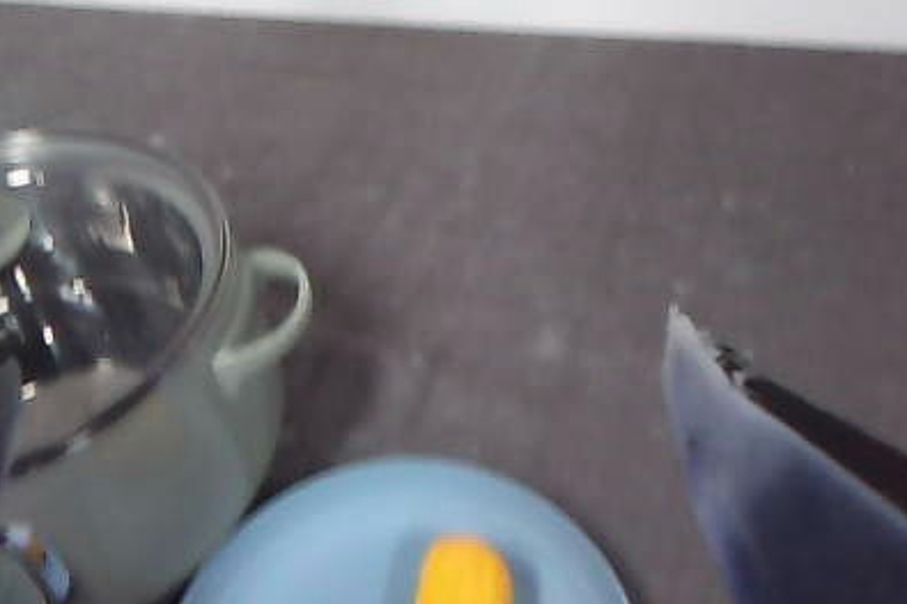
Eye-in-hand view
How far forward until the jaws are level with the lid at pixel (x=58, y=251)?
1. 18 cm
2. 8 cm
3. 38 cm
Answer: 3.
Along the direction of approach, how far does the yellow corn lie ahead of the tips?
1. 22 cm
2. 66 cm
3. 31 cm
4. 46 cm
Answer: 1.
How far is the plate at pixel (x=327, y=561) from my fingertips?
1. 19 cm
2. 10 cm
3. 75 cm
4. 38 cm
Answer: 4.
